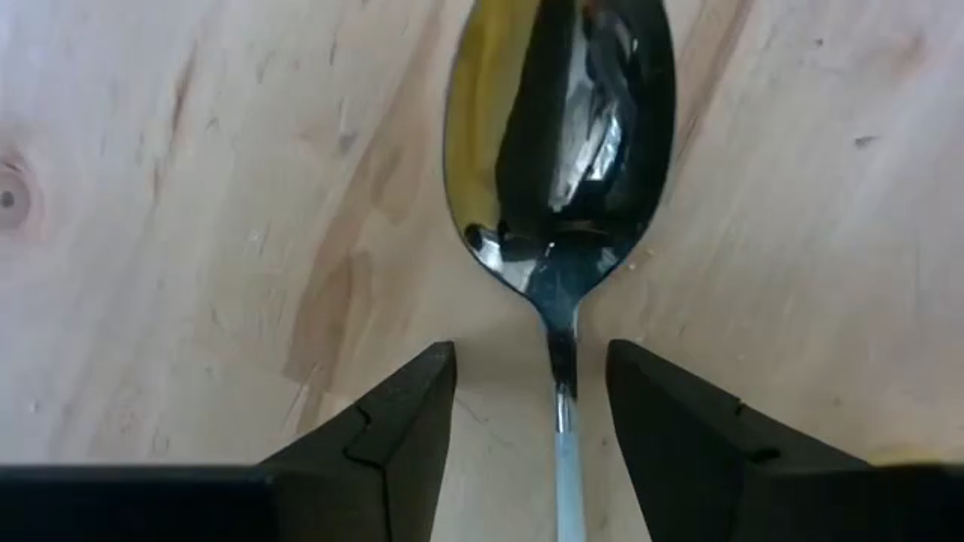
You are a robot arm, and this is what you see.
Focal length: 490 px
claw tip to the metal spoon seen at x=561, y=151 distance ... 5 cm
